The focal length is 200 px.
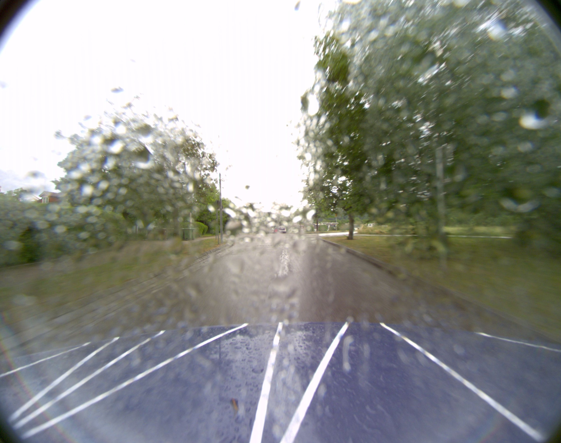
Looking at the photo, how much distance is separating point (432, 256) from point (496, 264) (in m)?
2.27

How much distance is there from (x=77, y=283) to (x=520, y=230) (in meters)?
17.0

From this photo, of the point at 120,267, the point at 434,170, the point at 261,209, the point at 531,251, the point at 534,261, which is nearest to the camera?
the point at 434,170

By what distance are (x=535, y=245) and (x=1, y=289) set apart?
16.8 m

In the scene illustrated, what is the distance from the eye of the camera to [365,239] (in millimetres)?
14906

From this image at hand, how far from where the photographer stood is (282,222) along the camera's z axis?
176ft

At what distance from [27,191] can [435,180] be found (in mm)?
54754

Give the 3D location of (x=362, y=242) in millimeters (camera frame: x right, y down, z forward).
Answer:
(5429, 1281, 13205)

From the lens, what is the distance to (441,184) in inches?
193

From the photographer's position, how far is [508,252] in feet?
27.5

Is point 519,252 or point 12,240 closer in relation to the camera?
point 12,240

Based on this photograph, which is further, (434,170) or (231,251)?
(231,251)

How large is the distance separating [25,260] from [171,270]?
5698 millimetres

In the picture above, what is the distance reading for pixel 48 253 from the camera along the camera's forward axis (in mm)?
7812

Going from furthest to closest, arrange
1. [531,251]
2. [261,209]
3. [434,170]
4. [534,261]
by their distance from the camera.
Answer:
[261,209]
[531,251]
[534,261]
[434,170]

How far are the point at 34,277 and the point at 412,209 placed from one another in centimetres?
1152

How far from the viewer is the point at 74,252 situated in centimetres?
885

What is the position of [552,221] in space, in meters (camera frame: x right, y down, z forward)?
(11.85, -0.10, 8.62)

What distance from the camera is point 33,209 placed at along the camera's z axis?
7.39m

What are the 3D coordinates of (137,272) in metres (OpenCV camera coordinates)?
(-4.17, 1.42, 5.72)

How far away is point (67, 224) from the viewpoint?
8.34 meters

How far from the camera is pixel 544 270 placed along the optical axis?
5.50 metres

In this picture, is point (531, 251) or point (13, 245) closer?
point (13, 245)
